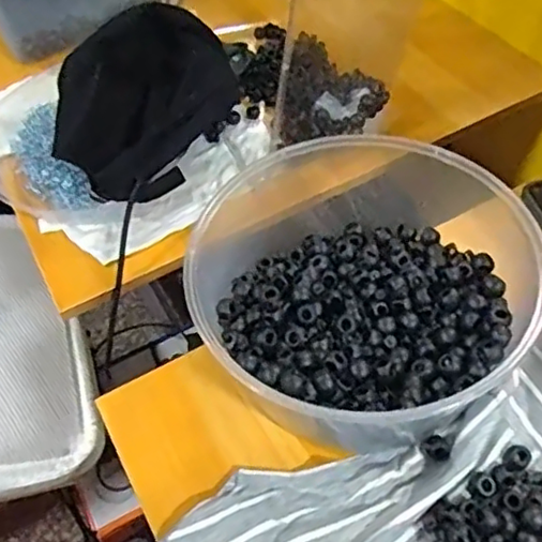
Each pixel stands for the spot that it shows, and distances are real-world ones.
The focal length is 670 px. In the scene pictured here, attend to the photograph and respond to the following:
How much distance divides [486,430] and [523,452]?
2.5cm

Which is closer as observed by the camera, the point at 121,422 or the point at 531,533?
the point at 531,533

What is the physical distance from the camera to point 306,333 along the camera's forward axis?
18.16 inches

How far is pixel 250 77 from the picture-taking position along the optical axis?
0.766 metres

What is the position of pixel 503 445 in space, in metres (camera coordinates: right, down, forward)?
(0.150, 0.112, 0.452)

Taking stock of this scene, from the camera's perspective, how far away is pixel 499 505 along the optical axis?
42.8 cm

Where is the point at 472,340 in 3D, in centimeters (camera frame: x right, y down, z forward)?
(13.3, 4.5, 45.8)

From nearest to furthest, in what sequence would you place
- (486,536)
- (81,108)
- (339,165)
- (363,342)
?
(486,536) → (363,342) → (81,108) → (339,165)

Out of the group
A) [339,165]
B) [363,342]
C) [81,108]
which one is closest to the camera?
[363,342]

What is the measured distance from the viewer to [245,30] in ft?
2.709

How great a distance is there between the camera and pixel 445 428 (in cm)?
46.1

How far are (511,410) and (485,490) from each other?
0.061m

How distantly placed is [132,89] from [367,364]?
0.331 metres

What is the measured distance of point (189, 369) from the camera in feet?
1.677

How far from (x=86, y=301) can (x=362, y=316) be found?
0.260 m

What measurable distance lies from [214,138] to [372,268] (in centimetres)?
29.4

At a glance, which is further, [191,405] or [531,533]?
[191,405]

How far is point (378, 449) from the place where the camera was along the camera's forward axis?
459 millimetres

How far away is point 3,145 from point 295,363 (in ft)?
1.483

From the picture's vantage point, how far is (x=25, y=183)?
2.219 feet

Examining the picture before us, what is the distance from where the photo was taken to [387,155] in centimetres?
68.3

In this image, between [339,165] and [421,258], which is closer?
[421,258]

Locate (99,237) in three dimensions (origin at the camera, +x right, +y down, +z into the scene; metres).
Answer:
(-0.164, -0.033, 0.630)
